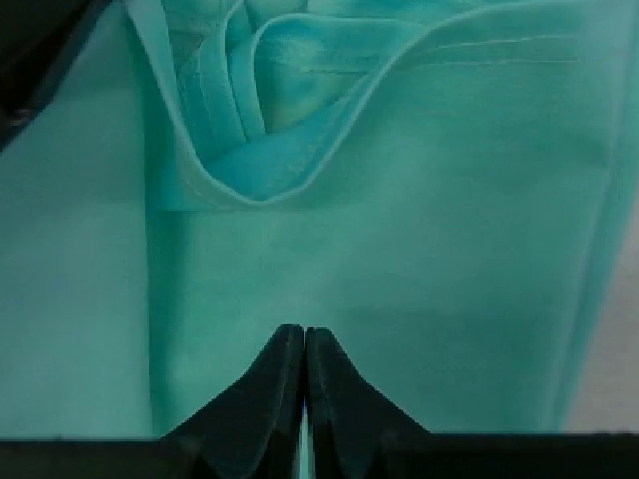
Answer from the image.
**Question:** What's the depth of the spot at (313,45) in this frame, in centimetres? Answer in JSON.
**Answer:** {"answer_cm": 18.6}

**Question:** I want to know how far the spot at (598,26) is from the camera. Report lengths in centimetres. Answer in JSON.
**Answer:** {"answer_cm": 18.3}

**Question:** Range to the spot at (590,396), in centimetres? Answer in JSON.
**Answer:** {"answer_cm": 19.4}

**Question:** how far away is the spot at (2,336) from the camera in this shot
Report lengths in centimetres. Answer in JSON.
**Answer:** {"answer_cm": 16.6}

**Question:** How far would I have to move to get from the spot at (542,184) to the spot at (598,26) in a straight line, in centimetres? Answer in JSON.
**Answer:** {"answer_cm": 4.7}

